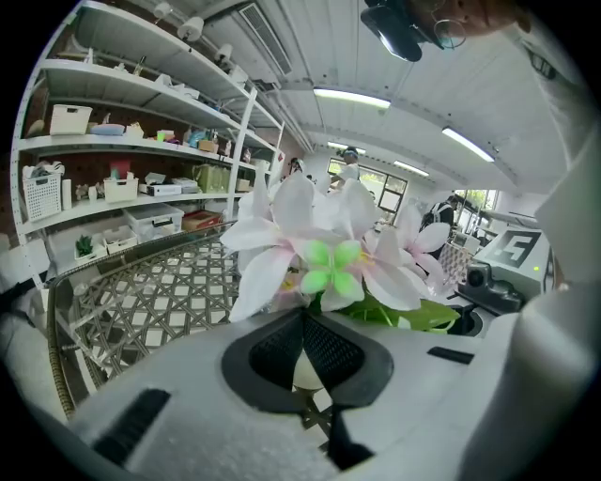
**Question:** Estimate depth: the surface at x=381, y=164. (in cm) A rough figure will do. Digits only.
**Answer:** 450

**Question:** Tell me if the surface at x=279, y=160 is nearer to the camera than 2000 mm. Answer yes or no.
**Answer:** no

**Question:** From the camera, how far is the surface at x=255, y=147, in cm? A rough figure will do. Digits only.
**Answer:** 235

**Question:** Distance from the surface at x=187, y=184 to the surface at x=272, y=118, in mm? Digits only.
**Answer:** 1689

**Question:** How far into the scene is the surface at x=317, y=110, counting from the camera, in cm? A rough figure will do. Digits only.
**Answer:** 271

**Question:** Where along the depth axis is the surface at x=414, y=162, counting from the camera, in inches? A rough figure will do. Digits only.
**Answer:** 127

